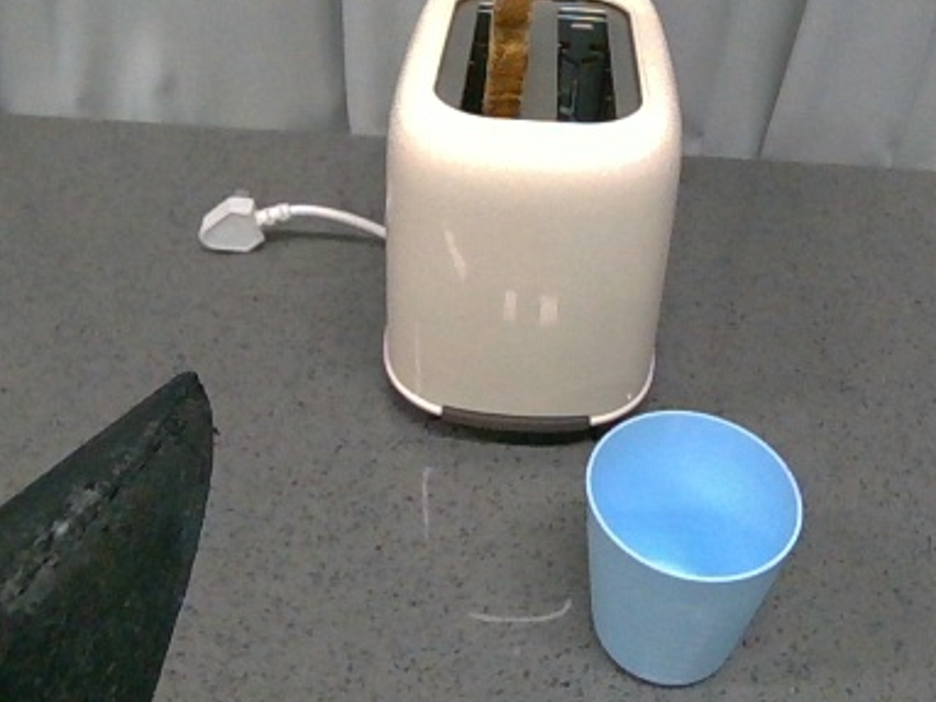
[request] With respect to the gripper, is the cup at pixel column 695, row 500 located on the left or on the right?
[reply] right
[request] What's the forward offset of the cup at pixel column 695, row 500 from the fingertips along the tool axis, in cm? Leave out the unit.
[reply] 21.2
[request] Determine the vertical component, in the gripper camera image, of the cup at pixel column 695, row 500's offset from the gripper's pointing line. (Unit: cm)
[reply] down by 22.4
